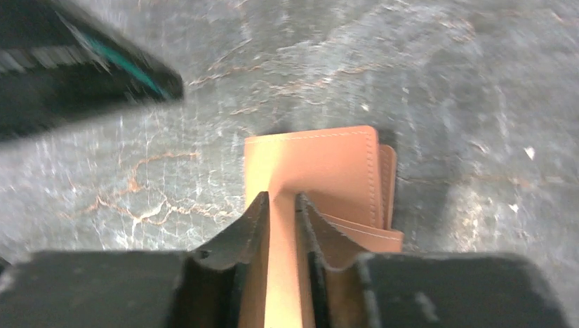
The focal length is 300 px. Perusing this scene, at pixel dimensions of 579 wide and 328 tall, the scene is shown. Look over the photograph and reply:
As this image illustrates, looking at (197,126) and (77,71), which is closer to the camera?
(77,71)

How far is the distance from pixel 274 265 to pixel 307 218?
65mm

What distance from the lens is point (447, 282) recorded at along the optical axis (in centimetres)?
3.3

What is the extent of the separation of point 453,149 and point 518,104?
0.031 m

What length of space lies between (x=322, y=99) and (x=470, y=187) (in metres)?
0.083

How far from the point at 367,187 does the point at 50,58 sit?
5.06 inches

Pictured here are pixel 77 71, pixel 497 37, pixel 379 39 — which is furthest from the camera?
pixel 379 39

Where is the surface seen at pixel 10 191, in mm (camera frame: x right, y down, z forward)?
(-293, 29, 312)

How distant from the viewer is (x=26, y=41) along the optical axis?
0.309 feet

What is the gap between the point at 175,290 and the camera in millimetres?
32

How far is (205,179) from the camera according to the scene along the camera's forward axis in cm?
20.0

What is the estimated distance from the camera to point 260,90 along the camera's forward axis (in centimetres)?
18.1

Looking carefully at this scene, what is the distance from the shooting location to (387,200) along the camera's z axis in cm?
14.2

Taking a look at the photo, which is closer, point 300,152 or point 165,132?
point 300,152

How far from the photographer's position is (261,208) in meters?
0.117

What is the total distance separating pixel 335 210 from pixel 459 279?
4.34 inches

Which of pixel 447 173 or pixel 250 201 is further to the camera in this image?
pixel 250 201

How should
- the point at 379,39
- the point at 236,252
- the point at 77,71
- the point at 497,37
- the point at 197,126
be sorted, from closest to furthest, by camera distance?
the point at 236,252
the point at 77,71
the point at 497,37
the point at 379,39
the point at 197,126

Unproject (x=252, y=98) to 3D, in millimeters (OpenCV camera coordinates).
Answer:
(-23, -40, 184)

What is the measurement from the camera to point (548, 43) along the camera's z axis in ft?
0.407

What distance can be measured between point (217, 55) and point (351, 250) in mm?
160

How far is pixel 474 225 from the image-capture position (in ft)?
0.448

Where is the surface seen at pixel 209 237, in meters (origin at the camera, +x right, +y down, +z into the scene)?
(-0.053, 0.048, 0.200)
